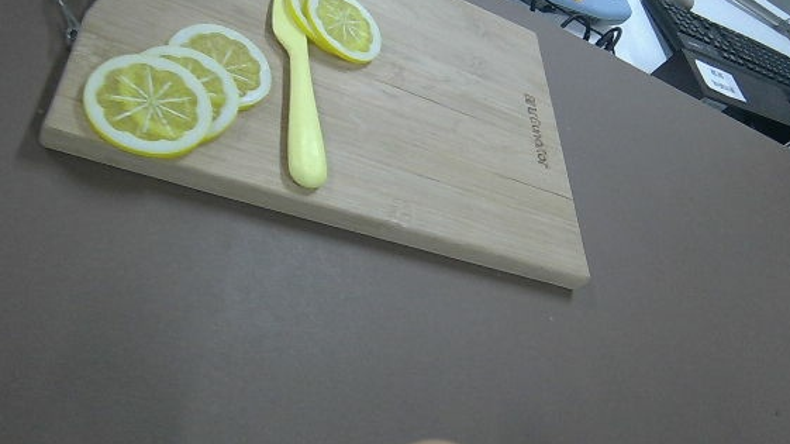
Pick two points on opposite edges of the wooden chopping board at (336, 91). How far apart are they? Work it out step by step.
Actual size ≈ 31.9 cm
Opposite edges: (97, 1), (566, 178)
Size in the image = √((566 - 97)² + (178 - 1)²) = 501 px
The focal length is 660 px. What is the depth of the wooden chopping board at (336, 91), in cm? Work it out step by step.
Depth = focal length · actual size / size in the image = 660 · 31.9 / 501 = 42.0 cm
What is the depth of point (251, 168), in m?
0.34
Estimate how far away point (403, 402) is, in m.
0.33
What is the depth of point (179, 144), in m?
0.31
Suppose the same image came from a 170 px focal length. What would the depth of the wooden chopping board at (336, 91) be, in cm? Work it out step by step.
Depth = focal length · actual size / size in the image = 170 · 31.9 / 501 = 10.8 cm
